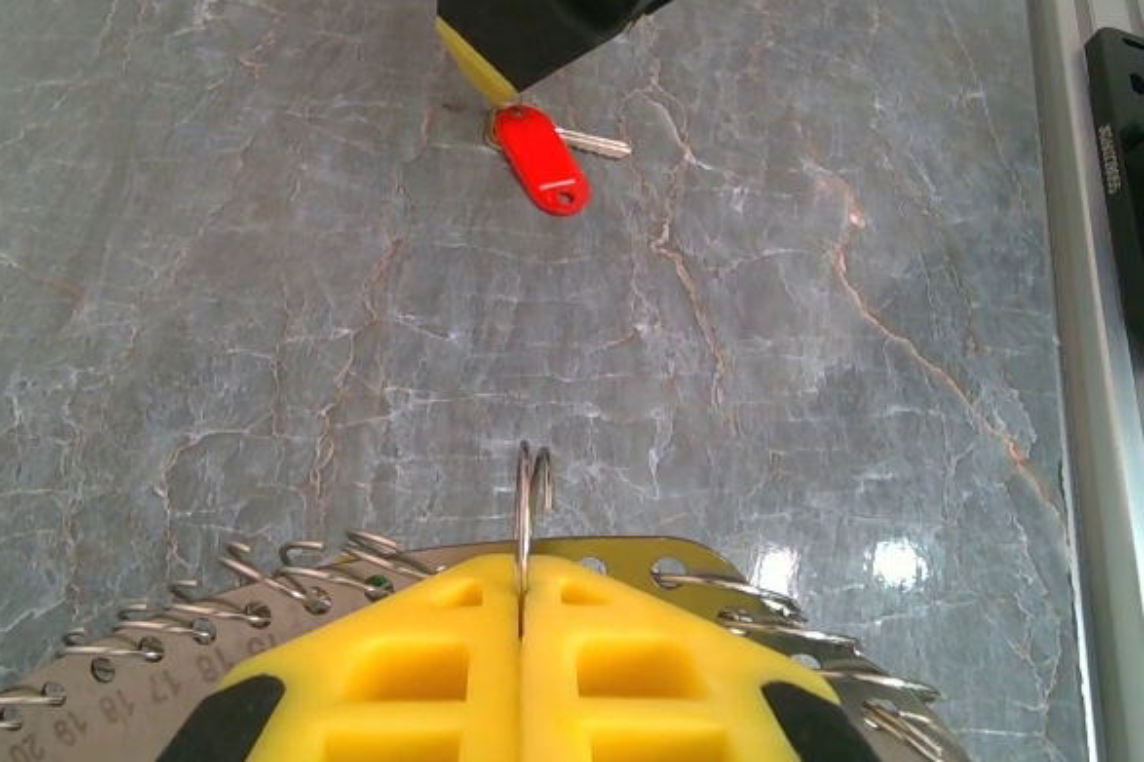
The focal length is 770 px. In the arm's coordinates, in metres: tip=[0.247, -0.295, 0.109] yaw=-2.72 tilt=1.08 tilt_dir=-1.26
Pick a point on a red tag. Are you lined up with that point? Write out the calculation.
Red tag: pixel (527, 135)
Going straight down, the gripper lands at: (442, 711)
Error right in the image ≈ 0.020 m
Error up in the image ≈ 0.182 m
Image right, in the arm's axes = (cos(yaw), sin(yaw)) = (cos(-2.72), sin(-2.72)) = (-0.912, -0.409)
Image up, in the arm's axes = (-sin(yaw), cos(yaw)) = (0.409, -0.912)
Move = error right × image right + error up × image up = 0.020 × (-0.912, -0.409) + 0.182 × (0.409, -0.912) = (0.056, -0.174) m
New position = tip + move = (0.247, -0.295) + (0.056, -0.174) = (0.303, -0.469) m
Length of the move = √(0.056² + (-0.174)²) = 0.183 m
Lined up (within 0.02 m)? 0.183 ≥ 0.02, so no
